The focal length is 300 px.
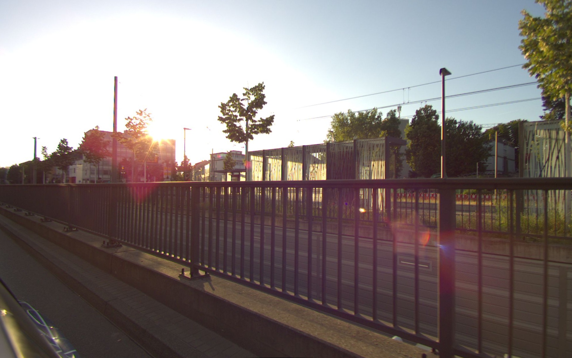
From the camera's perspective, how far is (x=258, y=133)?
1252 centimetres

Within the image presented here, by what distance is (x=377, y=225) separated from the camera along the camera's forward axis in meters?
7.53

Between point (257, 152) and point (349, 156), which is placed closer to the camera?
point (349, 156)

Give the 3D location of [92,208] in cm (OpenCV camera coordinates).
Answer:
(-348, 55, 546)

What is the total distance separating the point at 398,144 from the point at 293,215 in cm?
547

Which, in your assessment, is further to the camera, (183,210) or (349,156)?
(183,210)

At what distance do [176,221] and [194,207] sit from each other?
1.15m

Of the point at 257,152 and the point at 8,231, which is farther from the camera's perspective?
the point at 257,152

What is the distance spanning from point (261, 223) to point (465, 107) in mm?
12563

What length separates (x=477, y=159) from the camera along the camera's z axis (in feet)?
166

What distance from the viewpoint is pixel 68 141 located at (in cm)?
3309

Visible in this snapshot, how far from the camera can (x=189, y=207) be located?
13175 mm

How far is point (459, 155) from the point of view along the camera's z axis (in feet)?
168

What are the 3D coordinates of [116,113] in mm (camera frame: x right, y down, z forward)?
(-13310, -5060, 23918)

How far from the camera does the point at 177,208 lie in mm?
13504

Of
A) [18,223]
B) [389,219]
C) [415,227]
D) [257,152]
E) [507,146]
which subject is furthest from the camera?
[507,146]

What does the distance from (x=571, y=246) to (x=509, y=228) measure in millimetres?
1640

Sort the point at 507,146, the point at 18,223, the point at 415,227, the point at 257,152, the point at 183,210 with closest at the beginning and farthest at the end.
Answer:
the point at 415,227
the point at 18,223
the point at 183,210
the point at 257,152
the point at 507,146

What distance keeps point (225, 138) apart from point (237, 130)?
0.79 m

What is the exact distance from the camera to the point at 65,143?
108 feet

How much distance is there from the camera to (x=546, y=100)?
54652 millimetres

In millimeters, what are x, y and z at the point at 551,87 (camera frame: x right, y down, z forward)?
(6025, -1957, 6630)

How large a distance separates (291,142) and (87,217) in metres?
25.8
